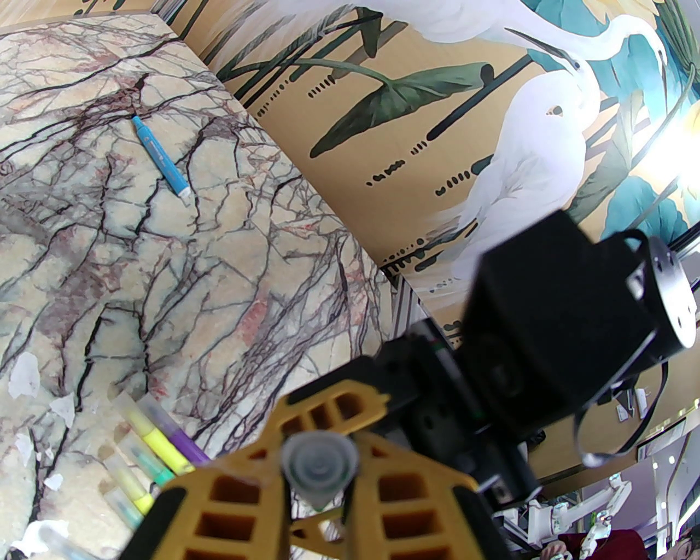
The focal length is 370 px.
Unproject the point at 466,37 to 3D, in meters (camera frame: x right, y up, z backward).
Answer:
(0.241, 0.373, -0.458)

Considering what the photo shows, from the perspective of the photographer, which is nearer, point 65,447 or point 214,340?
point 65,447

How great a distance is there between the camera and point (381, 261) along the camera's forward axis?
2.368ft

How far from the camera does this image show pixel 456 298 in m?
0.723

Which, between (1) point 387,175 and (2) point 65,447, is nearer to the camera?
(2) point 65,447

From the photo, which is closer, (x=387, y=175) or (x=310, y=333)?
(x=310, y=333)

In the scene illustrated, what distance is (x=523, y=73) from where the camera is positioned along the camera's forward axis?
461 millimetres

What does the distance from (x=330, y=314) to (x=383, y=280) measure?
19.9 centimetres

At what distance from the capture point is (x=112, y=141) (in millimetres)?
322

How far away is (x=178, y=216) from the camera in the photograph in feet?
1.166

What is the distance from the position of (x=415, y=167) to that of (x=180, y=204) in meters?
0.412

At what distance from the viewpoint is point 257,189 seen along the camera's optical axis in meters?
0.482

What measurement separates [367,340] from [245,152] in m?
0.322

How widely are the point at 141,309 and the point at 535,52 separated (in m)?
0.661

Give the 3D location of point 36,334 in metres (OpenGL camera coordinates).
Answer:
(-0.200, -0.047, -0.195)

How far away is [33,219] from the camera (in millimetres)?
224

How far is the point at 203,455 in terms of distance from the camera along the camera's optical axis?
9.61 inches
